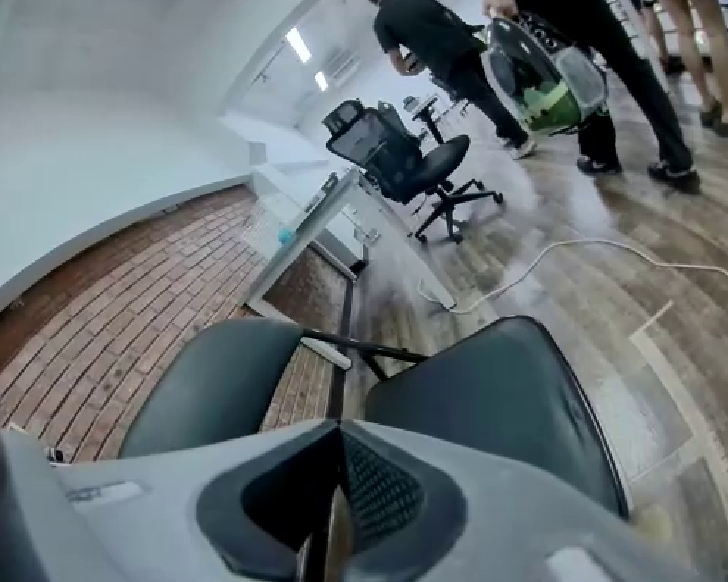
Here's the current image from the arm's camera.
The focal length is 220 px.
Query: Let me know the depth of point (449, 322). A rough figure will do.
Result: 99 cm
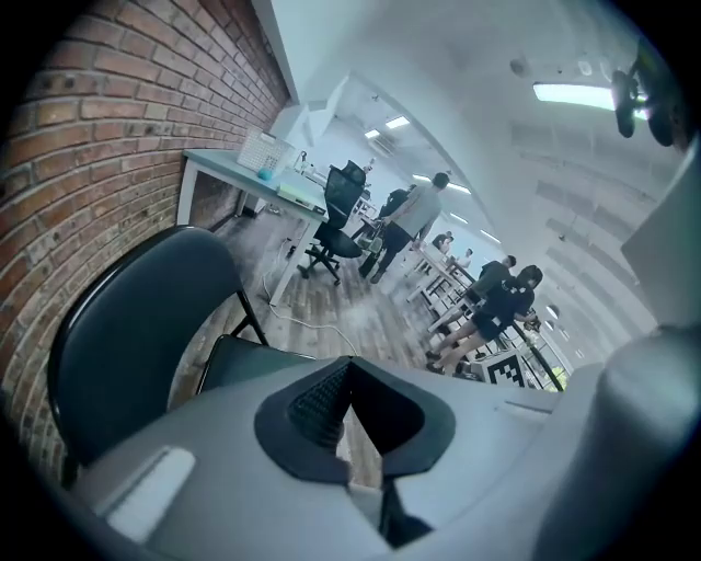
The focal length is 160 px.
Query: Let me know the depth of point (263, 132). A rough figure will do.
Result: 60 cm
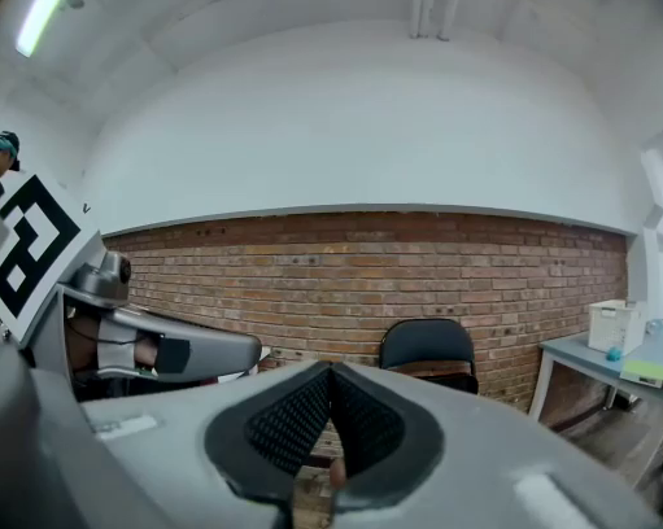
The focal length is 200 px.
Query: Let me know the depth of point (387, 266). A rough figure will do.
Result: 88 cm
